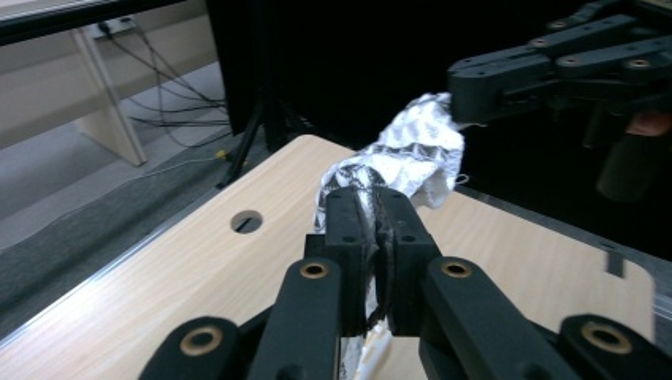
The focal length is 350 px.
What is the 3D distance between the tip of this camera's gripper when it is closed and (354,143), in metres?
1.40

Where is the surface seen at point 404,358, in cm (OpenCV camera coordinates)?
(7.6, 18.6, 37.8)

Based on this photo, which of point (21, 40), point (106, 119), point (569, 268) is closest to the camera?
point (569, 268)

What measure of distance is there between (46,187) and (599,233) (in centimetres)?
220.9

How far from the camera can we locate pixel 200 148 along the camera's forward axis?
1.75 m

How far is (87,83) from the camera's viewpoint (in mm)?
1341

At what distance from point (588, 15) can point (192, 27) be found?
1.74 metres

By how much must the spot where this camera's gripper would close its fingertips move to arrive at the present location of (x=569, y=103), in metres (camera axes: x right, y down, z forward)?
(0.094, -0.046, 0.037)

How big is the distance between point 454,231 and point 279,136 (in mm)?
1233

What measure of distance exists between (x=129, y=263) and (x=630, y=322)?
0.64 metres

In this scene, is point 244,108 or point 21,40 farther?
point 244,108

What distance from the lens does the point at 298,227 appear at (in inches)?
20.47

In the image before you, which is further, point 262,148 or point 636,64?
point 262,148

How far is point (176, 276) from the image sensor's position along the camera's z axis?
45.5cm

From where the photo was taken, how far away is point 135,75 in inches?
57.99

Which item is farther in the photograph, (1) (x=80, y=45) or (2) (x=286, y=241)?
(1) (x=80, y=45)

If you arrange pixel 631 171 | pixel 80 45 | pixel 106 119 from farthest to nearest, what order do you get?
pixel 106 119
pixel 80 45
pixel 631 171

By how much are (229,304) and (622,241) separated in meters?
1.26

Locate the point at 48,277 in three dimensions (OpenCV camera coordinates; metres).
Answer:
(-0.997, 0.304, 1.181)

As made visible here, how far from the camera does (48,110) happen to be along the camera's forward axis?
126.6 centimetres

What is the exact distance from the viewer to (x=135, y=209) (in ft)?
4.69

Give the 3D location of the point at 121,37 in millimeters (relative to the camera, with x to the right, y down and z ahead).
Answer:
(-858, -612, 1361)

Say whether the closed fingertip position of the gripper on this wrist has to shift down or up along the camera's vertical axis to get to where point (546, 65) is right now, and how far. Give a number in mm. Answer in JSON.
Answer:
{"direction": "up", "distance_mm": 61}

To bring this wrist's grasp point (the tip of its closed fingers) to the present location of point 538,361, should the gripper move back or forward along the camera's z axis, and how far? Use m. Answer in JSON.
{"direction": "back", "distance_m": 0.071}

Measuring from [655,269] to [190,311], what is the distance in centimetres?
155.6

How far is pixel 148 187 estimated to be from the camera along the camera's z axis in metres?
1.53

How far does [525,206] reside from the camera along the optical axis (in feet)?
3.93
